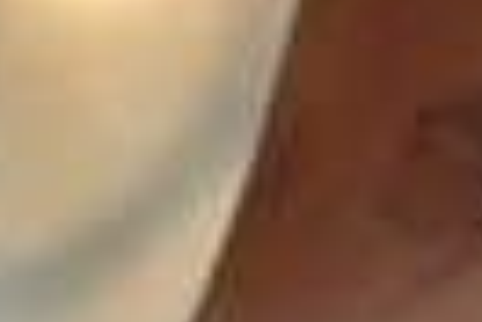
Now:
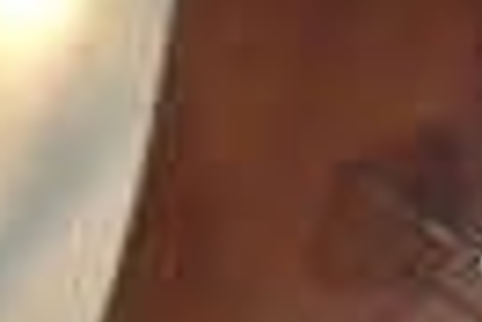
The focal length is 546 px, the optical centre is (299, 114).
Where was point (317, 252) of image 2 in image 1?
[389, 194]
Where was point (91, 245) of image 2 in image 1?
[195, 251]
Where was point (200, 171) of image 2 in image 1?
[279, 105]
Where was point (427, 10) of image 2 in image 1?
out of view
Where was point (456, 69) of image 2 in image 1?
out of view
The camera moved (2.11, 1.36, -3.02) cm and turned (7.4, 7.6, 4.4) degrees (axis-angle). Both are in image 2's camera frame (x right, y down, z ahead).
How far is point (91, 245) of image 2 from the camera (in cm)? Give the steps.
Same point in image 1: (195, 251)
Lens distortion: too large to triangulate
Estimated depth ≈ 14.6 cm
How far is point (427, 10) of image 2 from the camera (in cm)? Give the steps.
Same point in image 1: out of view, so can't triangulate
Estimated depth ≈ 120.1 cm
